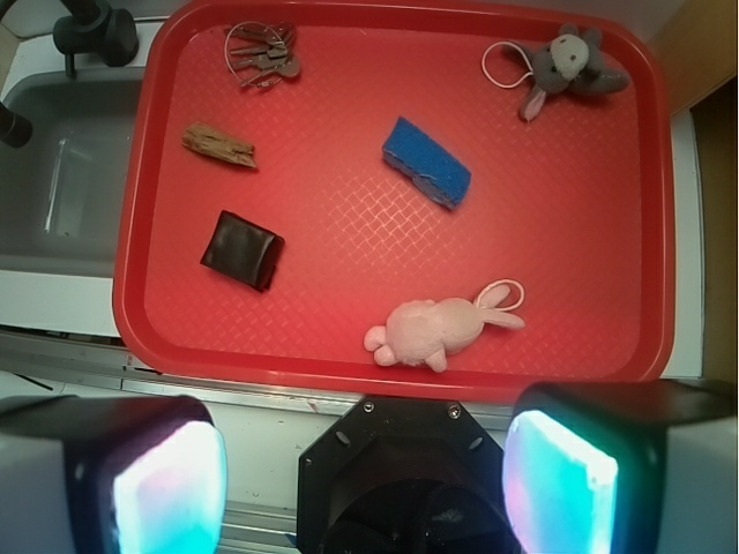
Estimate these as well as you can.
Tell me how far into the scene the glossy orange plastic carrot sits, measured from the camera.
I don't see any glossy orange plastic carrot in this image.
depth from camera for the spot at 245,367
roughly 27.2 cm
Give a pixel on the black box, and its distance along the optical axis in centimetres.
243,249, 26.6 cm
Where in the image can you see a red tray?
646,231
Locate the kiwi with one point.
I don't see any kiwi in this image.
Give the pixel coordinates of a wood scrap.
218,147
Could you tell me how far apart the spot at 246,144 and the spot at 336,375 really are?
roughly 18.5 cm
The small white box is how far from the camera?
I can't tell, because I don't see any small white box.
